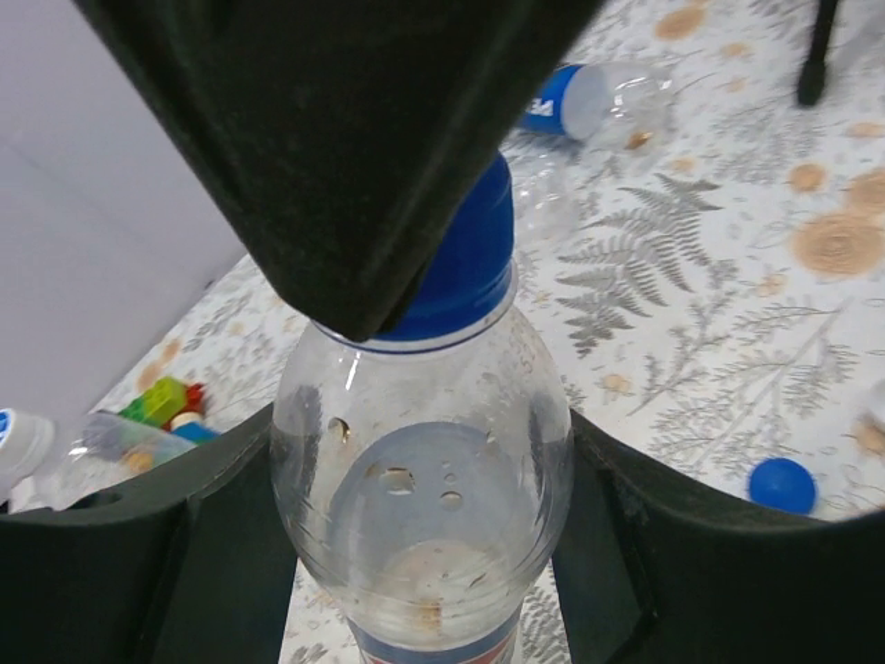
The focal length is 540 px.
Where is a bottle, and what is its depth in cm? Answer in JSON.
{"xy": [422, 436], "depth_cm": 8.5}
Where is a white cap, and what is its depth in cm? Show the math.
Location: (25, 435)
Endpoints: (27, 414), (27, 476)
Apparent size = 476 − 414 = 62 px
Physical size ≈ 3.3 cm
Depth = focal length × physical size ÷ apparent size = 540 × 3.3 ÷ 62 = 28.7 cm
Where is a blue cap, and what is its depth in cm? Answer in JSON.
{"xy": [465, 284], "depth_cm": 7.0}
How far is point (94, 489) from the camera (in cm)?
29.9
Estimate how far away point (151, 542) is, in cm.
6.3
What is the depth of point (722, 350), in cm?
32.4
